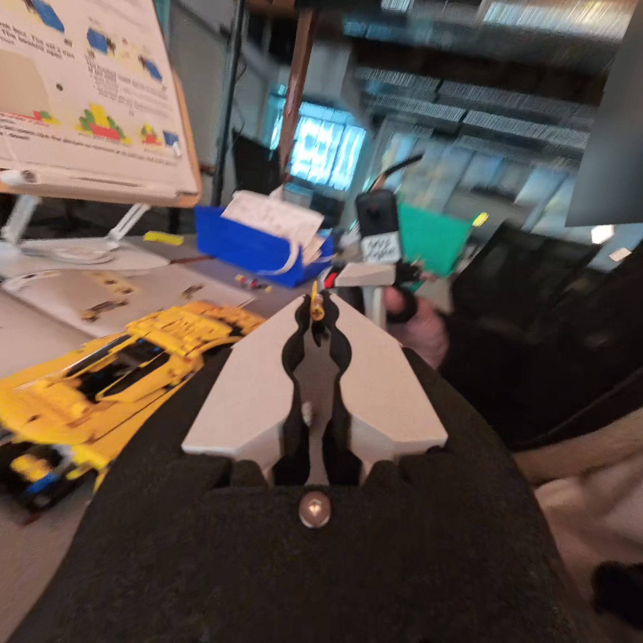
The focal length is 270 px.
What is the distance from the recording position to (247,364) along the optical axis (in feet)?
0.287

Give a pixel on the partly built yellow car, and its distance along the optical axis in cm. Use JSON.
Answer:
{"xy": [122, 365], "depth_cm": 21.5}

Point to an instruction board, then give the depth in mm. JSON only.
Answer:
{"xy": [87, 87], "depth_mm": 351}

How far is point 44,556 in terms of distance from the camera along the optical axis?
0.469 feet

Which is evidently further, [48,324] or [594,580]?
[48,324]

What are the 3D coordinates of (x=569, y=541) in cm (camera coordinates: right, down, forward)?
(20.7, 18.4, 22.5)

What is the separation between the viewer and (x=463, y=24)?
8.319 feet

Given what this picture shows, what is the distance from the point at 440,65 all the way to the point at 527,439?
231.13 inches

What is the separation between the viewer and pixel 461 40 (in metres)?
2.708

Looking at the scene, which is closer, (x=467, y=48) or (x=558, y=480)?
(x=558, y=480)

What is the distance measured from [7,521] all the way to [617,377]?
0.424 meters

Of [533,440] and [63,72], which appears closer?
[533,440]

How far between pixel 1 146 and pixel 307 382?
416 mm

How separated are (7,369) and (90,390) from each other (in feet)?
0.319

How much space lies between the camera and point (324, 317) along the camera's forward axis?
132mm

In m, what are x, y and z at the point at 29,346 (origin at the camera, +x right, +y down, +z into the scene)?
(-0.261, 0.022, 0.241)

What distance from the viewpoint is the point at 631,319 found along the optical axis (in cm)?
22.1

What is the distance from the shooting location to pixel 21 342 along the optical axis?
0.792ft

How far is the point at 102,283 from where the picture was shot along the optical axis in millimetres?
375
